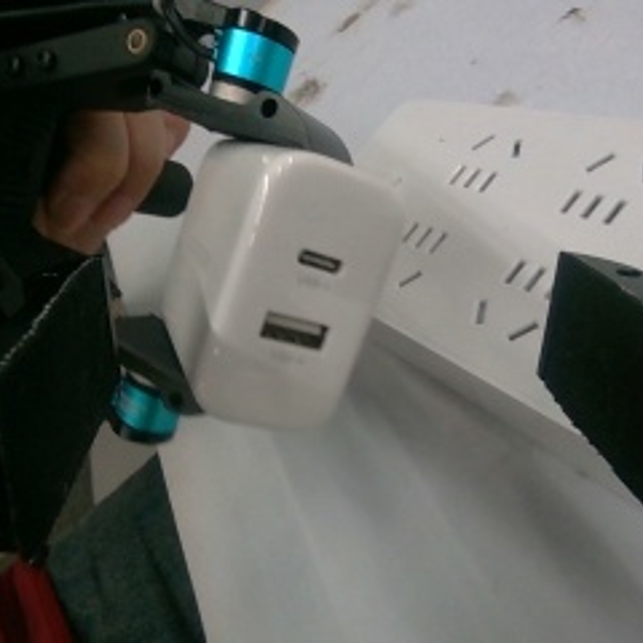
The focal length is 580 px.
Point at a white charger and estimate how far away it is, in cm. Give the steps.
Pixel: (293, 218)
Edge pixels: (232, 419), (315, 153)
Size in the image = √((315 − 232)² + (419 − 153)²) = 279 px
Real size ≈ 4.7 cm
Distance = focal length × real size / size in the image = 580 × 4.7 / 279 = 9.8 cm
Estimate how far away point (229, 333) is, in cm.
9.8
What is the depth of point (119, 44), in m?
0.124
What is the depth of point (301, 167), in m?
0.092
